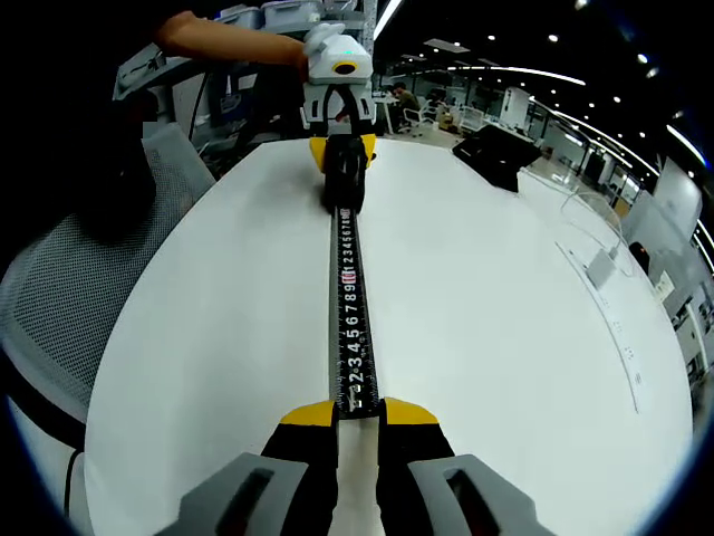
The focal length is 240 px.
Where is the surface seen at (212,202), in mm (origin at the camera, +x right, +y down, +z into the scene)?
(-221, -122, 289)

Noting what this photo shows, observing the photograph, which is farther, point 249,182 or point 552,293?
point 249,182

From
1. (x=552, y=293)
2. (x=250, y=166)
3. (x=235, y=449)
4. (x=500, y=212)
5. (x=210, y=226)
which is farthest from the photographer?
(x=250, y=166)

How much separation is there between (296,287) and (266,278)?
0.030 m

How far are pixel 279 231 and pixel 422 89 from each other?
5842 millimetres

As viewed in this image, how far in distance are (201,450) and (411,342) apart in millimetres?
164

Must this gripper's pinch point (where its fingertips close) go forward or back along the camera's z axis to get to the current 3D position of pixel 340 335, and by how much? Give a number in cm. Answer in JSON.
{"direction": "forward", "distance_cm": 2.3}

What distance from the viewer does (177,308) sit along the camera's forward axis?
16.2cm

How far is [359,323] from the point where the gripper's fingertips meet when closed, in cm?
4.7

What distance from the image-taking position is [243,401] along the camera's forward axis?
123 mm

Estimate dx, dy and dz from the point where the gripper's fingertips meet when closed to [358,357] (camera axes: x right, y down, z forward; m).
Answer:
(-0.005, -0.017, 0.013)

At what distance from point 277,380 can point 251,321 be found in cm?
5.2

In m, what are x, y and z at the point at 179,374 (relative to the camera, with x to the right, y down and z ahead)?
(-0.132, 0.066, 0.125)

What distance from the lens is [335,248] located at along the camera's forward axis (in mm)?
213

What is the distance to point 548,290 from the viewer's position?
0.695 feet

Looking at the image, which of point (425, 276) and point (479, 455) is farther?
point (425, 276)

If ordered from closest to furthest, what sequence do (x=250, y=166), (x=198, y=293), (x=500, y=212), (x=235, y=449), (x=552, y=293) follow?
1. (x=235, y=449)
2. (x=198, y=293)
3. (x=552, y=293)
4. (x=500, y=212)
5. (x=250, y=166)

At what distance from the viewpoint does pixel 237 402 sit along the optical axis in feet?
0.400

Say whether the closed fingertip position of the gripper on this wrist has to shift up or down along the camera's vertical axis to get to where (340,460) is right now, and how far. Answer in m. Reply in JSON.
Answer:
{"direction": "down", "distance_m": 0.037}

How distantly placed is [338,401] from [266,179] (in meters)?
0.357

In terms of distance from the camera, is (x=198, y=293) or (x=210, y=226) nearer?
(x=198, y=293)

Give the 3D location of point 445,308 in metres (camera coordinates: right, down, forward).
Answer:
(0.071, 0.020, 0.186)

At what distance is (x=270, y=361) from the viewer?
5.70 inches

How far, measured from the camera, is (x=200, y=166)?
314mm

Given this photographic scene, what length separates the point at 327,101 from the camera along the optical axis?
0.241 m

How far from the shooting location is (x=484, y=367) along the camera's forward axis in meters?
0.151

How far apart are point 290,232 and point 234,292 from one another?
0.091 meters
